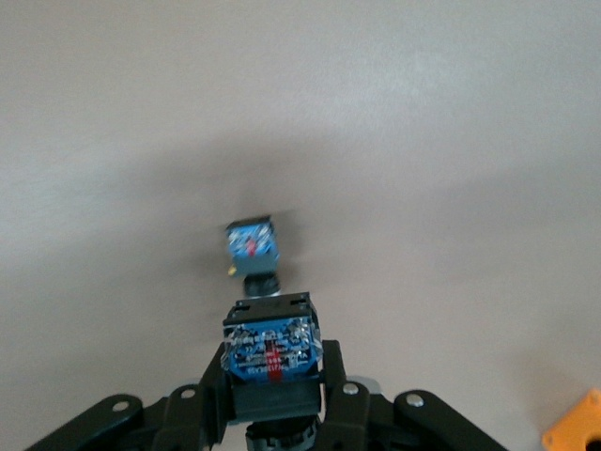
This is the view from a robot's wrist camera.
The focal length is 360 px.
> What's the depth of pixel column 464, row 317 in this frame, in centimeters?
32.2 centimeters
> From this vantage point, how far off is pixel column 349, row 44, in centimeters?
26.7 centimeters
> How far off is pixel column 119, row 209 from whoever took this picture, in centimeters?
30.0 centimeters
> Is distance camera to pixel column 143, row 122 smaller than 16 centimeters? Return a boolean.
False
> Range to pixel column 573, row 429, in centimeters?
33.3 centimeters
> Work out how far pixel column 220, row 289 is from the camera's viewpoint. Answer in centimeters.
31.8 centimeters
